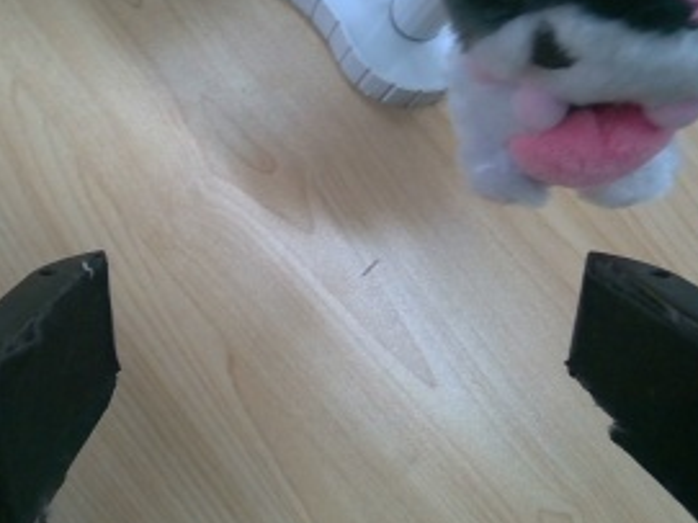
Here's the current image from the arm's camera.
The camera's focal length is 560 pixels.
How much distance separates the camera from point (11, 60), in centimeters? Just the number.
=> 17.5
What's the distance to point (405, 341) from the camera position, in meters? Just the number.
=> 0.207
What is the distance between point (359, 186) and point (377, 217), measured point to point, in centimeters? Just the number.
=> 1.3
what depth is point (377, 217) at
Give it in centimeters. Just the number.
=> 20.5
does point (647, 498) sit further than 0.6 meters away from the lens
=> no
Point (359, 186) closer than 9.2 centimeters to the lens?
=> no
